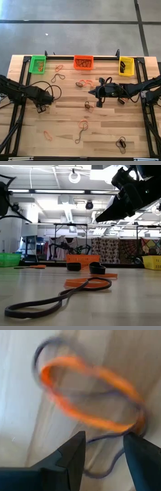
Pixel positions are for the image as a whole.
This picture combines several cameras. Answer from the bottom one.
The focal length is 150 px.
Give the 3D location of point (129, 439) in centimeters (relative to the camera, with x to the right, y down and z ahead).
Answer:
(3.1, 1.8, 8.9)

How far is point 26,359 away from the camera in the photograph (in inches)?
4.14

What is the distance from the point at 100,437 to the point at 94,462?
0.027m

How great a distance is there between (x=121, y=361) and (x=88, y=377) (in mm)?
23

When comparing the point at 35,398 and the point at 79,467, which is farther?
the point at 35,398

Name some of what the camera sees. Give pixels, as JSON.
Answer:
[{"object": "dark band", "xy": [113, 392]}]

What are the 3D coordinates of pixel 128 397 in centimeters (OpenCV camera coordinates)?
(3.2, -0.9, 9.6)

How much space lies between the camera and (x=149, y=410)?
0.312 ft

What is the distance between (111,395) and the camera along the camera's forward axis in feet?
0.323

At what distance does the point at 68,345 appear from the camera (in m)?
0.094

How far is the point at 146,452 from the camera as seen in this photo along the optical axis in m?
0.069

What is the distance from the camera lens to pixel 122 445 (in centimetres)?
11.1

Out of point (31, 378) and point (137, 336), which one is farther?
point (31, 378)

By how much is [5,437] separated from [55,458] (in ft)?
0.313

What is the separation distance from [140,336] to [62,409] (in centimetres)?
7.0

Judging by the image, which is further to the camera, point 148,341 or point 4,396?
point 4,396

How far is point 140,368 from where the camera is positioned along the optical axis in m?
0.087

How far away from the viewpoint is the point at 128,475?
0.121 m
